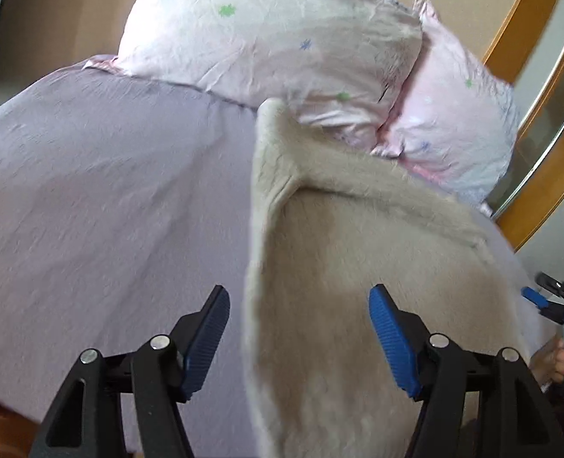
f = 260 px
Query: How much further away from here is pixel <509, 178> than the lilac bed sheet near <87, 202> in mm? No need to be exact. It may not be in the frame, in which case answer null.
Result: 1206
Query: Pixel <207, 440>: less than 40 mm from camera?
Result: No
Query: Say the depth of the pink pillows near <280, 44>. I need it in mm. No need to be exact. It may not be in the frame, in which case answer null.
Result: 327
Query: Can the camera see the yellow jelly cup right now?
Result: No
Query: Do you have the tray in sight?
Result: No
